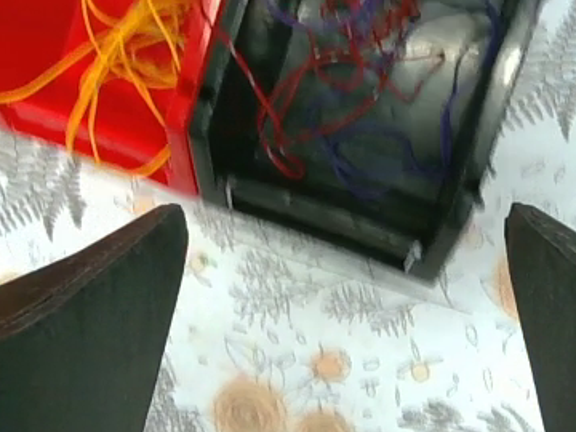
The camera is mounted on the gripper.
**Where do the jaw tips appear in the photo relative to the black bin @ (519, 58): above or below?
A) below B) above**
A

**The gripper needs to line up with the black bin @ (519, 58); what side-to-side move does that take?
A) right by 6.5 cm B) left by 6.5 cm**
A

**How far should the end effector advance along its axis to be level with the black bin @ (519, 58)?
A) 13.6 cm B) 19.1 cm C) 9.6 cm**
C

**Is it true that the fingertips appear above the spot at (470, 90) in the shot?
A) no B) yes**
A

